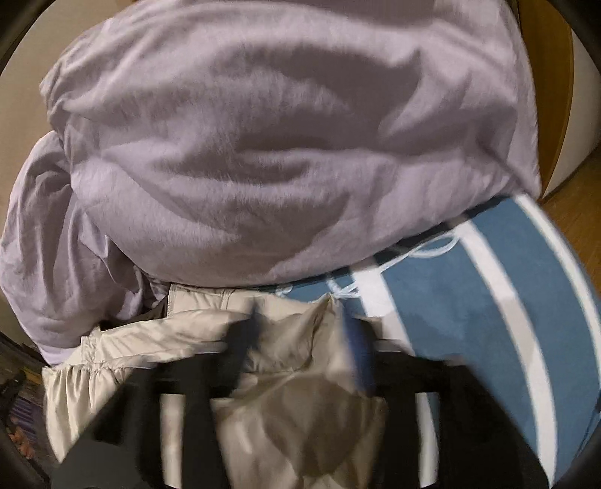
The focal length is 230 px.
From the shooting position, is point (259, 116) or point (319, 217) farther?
point (319, 217)

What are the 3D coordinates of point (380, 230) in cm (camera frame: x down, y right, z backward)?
(-1.2, 7.0, -19.4)

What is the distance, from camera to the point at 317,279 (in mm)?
244

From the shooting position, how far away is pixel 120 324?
276 millimetres

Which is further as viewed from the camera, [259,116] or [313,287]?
[313,287]

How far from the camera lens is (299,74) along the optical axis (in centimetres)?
11.9

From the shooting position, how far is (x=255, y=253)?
0.639 feet

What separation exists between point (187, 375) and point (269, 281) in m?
0.171

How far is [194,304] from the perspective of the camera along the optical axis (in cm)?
23.2

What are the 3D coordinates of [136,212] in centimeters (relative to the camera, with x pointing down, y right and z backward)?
(-2.8, -14.0, -16.1)

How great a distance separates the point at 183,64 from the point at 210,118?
0.045m

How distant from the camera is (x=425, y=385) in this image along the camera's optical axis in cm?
6.0

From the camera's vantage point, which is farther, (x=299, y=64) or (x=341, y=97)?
(x=341, y=97)

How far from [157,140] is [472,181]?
0.931 feet

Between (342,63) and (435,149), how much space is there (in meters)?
0.117

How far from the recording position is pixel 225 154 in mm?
136

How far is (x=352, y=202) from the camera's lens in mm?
177
